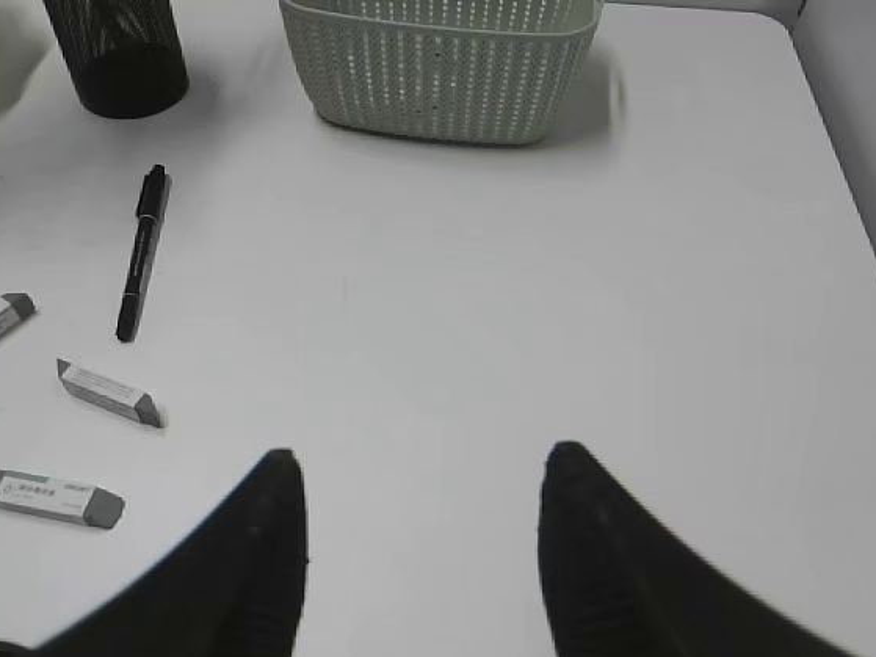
The distance separating the eraser at (10, 490) from the fingertips is 297 mm.
To face the basket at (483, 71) head-on, the hand should translate 41 mm to the right and 32 mm up.
The pen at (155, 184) sits 414 mm from the gripper's fingertips.
